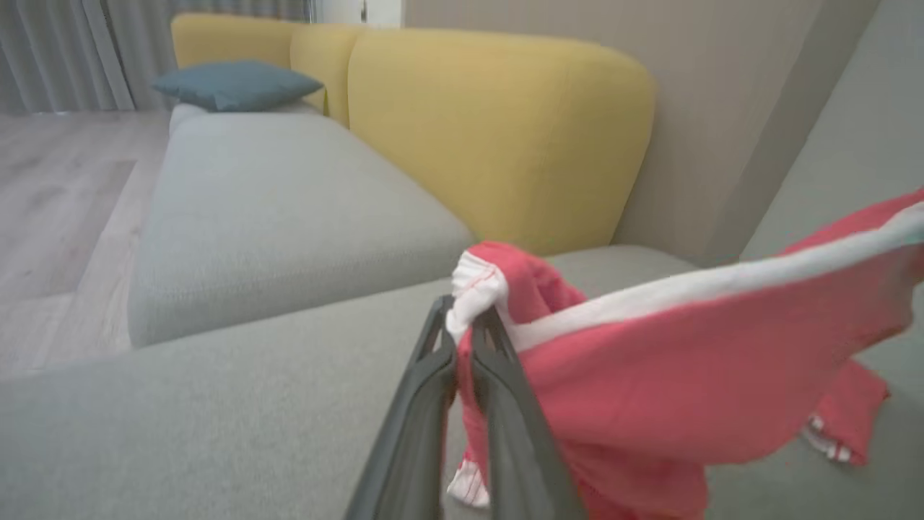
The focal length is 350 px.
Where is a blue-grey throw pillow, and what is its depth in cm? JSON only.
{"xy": [248, 85], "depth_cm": 130.2}
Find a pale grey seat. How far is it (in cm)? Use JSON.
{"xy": [293, 226], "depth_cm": 57.6}
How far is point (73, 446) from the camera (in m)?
0.24
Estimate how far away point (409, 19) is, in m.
1.49
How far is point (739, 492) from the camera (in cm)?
26.7
